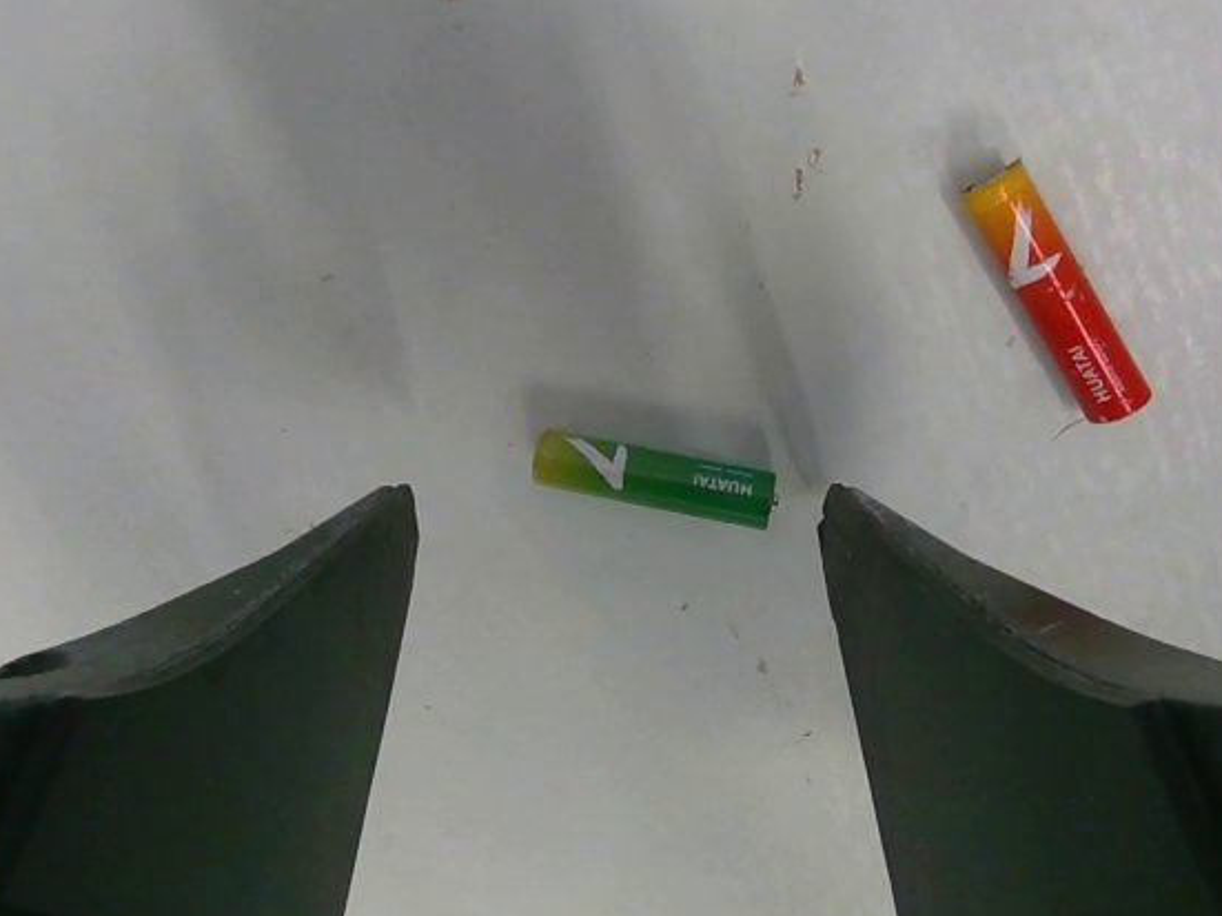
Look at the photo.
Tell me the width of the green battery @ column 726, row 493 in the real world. Approx. 0.010 m
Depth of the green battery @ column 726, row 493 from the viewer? Approx. 0.151 m
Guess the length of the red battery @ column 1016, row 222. Approx. 0.043 m
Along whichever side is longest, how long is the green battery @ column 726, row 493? Approx. 0.043 m
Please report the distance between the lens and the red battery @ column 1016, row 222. Approx. 0.129 m
